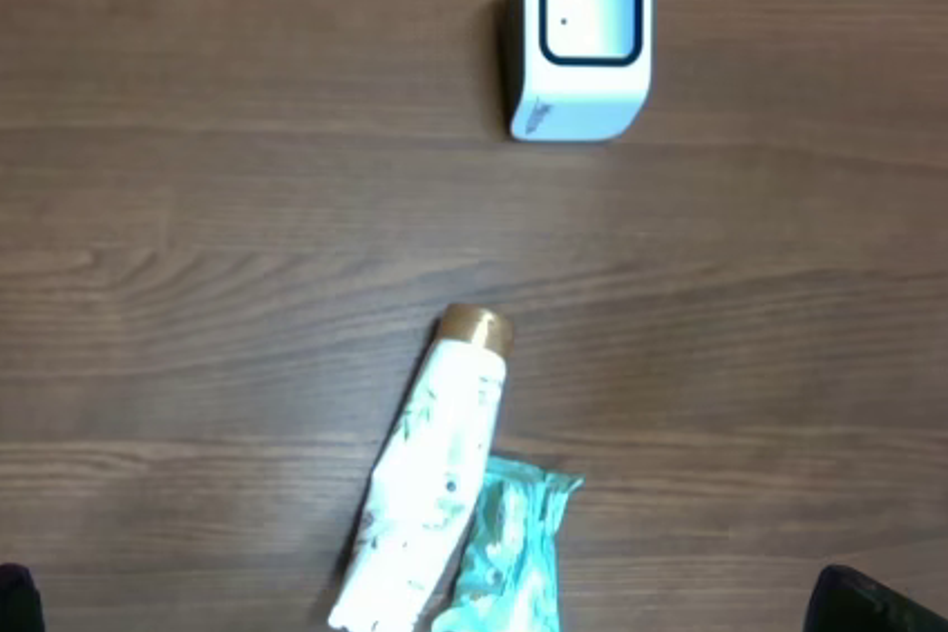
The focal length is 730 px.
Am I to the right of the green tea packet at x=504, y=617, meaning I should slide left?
No
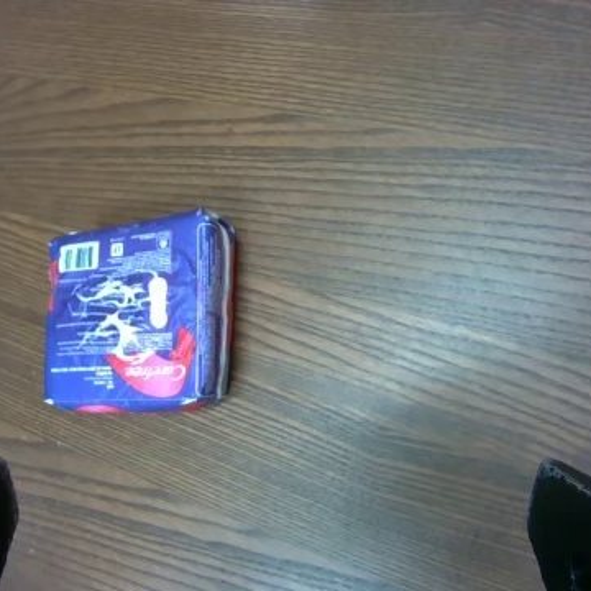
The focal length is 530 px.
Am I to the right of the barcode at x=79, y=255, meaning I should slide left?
Yes
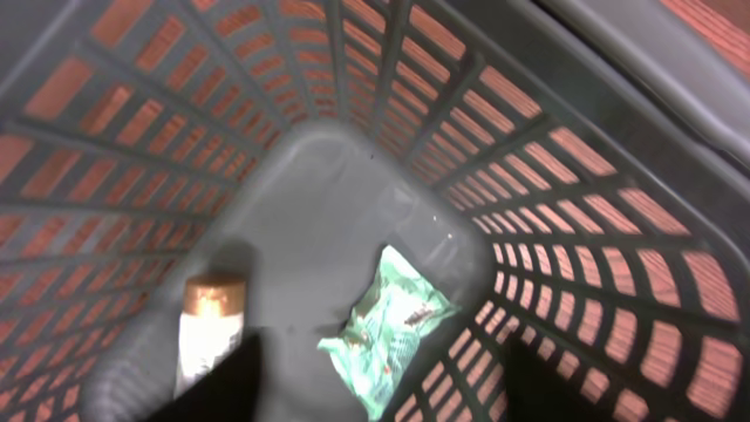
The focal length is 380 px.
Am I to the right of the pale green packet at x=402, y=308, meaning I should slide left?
No
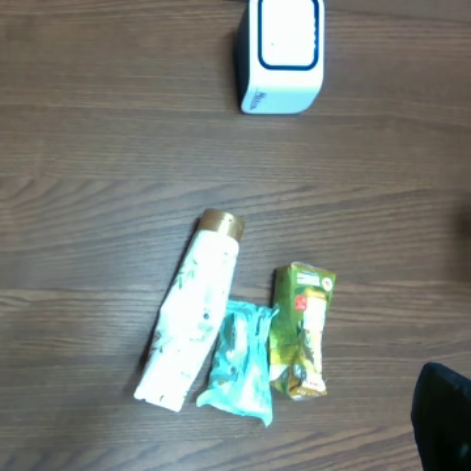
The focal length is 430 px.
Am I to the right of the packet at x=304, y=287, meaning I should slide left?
No
